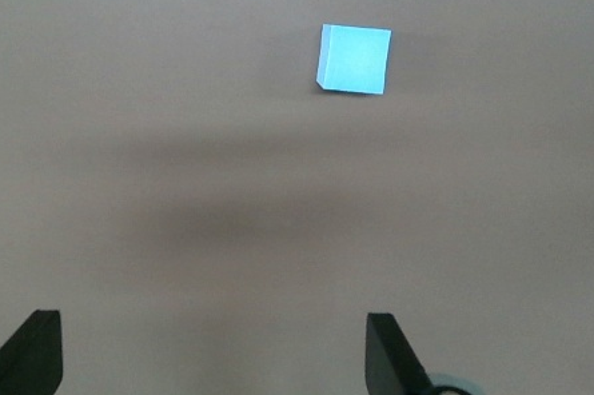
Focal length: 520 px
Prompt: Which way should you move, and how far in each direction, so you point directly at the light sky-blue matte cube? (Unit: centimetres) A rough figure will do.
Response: Right 11 cm / up 10 cm.

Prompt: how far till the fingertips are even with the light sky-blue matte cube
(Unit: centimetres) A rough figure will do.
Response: 36 cm.

